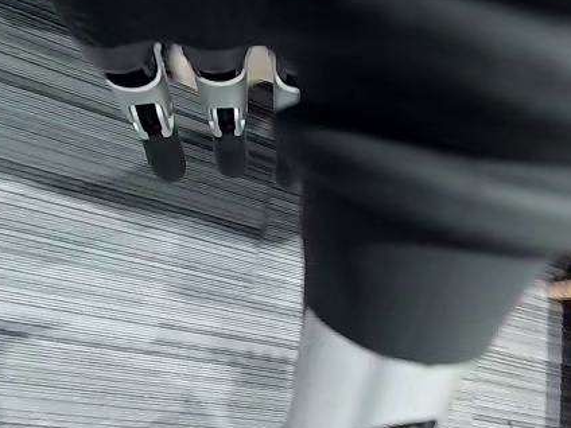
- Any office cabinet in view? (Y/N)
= N
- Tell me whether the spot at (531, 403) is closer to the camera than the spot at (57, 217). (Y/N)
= N
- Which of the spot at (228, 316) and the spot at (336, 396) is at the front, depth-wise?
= spot at (336, 396)
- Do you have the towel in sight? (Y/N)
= N
